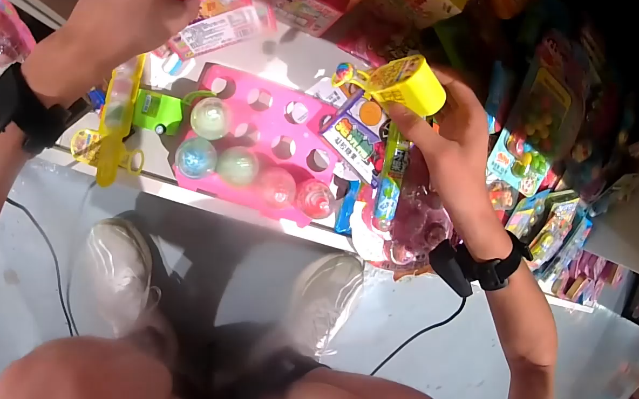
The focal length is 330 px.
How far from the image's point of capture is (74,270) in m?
0.44

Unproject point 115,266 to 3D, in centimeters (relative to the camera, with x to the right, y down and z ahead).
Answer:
(-28.5, 9.6, 39.8)

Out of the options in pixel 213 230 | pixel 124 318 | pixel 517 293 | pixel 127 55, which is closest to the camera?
pixel 127 55

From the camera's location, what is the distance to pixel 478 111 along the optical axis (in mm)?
247

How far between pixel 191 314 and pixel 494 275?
46.0cm

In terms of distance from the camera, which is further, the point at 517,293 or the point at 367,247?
the point at 367,247

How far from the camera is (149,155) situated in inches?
13.60

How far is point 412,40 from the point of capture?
0.37 meters

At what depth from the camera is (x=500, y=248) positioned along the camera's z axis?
277 mm

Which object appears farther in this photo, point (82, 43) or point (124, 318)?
point (124, 318)

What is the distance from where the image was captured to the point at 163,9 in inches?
6.81

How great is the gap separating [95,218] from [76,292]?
14.8 centimetres

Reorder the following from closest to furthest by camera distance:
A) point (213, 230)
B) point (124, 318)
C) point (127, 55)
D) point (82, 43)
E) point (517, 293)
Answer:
point (82, 43) → point (127, 55) → point (517, 293) → point (124, 318) → point (213, 230)

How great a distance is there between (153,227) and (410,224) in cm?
38.1

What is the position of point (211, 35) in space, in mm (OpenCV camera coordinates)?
(-103, -167, 293)

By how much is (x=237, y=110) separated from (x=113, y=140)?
13.8cm

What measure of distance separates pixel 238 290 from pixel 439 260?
0.34m

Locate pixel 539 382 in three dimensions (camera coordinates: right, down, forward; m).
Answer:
(0.249, 0.192, 0.261)

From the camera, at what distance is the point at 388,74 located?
0.26m

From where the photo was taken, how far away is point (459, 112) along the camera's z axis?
0.26 metres

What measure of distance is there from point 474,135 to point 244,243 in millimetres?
409

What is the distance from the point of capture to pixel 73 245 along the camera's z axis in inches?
16.86

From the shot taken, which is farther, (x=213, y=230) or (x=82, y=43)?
(x=213, y=230)
